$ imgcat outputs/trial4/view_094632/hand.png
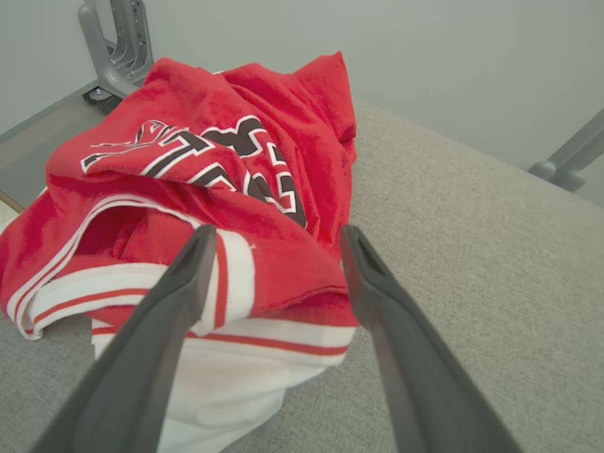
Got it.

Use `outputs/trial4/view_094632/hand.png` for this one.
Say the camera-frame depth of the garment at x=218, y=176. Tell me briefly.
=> The garment at x=218, y=176 sits 0.150 m from the camera.
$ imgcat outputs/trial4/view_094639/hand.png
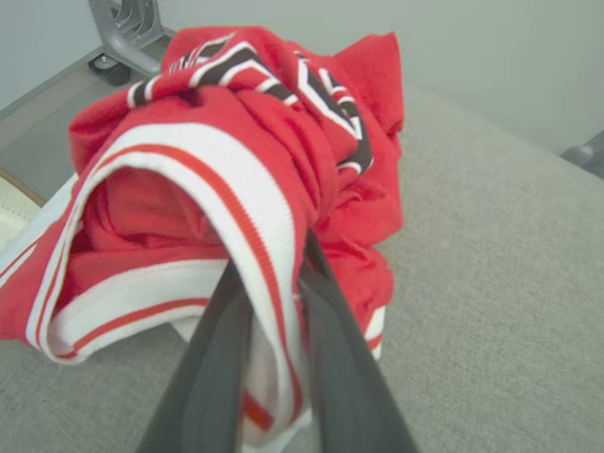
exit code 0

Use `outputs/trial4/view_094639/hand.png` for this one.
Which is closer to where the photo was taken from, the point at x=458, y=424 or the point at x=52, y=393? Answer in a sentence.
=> Of the point at x=458, y=424 and the point at x=52, y=393, the one in front from the camera's view is the point at x=52, y=393.
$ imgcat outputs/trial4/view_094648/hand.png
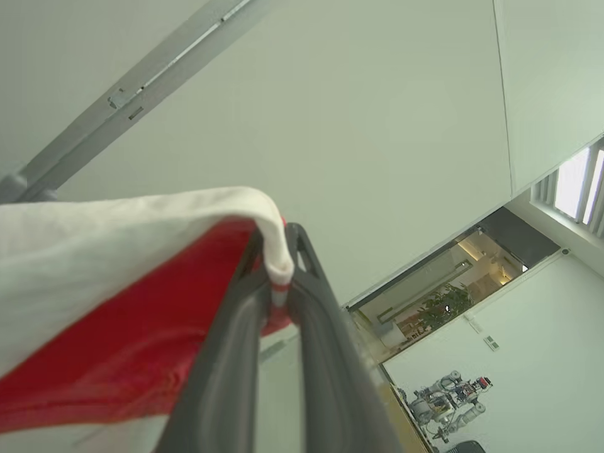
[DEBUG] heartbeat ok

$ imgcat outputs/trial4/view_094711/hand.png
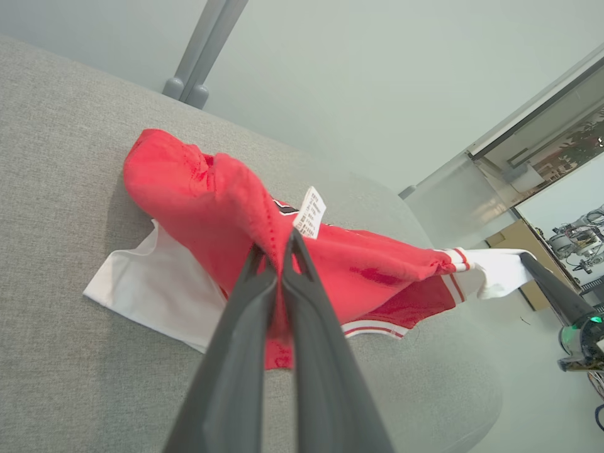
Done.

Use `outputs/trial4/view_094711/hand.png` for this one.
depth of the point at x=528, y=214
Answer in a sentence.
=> The range from the camera to the point at x=528, y=214 is 3.514 m.
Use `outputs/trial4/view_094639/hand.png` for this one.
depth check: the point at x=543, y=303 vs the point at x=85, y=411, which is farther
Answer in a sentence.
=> As for the point at x=543, y=303 and the point at x=85, y=411, the farther away is the point at x=543, y=303.
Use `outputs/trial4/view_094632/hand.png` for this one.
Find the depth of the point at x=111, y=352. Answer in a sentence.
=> The distance from the camera to the point at x=111, y=352 is 0.059 m.
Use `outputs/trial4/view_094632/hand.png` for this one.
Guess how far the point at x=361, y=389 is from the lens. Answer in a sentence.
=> Relative to the camera, the point at x=361, y=389 sits at a depth of 0.181 m.
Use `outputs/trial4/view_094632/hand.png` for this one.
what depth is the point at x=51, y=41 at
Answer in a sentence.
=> The distance between the lens and the point at x=51, y=41 is 0.536 m.
